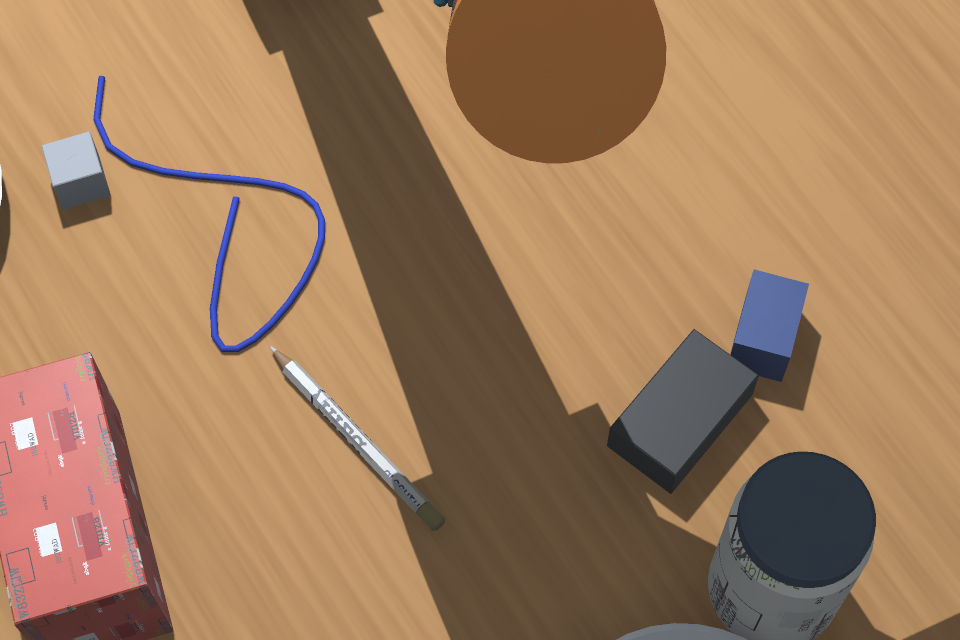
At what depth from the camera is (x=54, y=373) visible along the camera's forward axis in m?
0.87

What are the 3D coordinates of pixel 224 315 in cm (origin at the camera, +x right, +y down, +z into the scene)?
(-13.4, -0.2, 97.1)

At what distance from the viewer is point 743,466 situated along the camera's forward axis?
0.94m

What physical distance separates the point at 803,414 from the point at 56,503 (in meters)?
0.37

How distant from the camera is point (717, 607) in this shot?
0.89 metres

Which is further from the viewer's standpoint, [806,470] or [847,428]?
[847,428]

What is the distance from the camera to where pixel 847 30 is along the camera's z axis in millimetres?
1044

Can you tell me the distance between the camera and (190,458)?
36.91 inches

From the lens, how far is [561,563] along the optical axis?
0.91 m

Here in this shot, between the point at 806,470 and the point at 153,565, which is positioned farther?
the point at 153,565

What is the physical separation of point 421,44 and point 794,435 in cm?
30.4

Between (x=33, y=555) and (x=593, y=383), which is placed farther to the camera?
(x=593, y=383)

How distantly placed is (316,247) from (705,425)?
0.23 metres

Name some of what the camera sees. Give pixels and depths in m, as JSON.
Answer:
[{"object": "pencil", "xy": [360, 442], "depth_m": 0.932}]

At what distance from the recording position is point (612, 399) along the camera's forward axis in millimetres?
950

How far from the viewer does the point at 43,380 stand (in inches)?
34.28

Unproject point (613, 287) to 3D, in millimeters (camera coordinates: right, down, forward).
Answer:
(70, -17, 977)

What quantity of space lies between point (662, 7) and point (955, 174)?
188 millimetres
